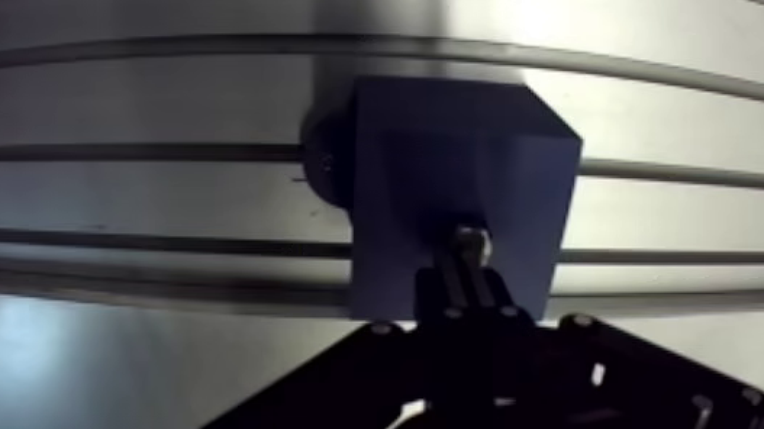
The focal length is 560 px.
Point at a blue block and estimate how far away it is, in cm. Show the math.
Pixel: (466, 160)
Edge pixels: (354, 199), (570, 199)
Size in the image = 570 - 354 = 216 px
Actual size ≈ 7.3 cm
Distance = focal length * actual size / size in the image = 560 * 7.3 / 216 = 18.9 cm
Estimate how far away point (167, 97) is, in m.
0.234
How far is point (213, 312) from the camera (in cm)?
27.6
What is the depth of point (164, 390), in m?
0.305
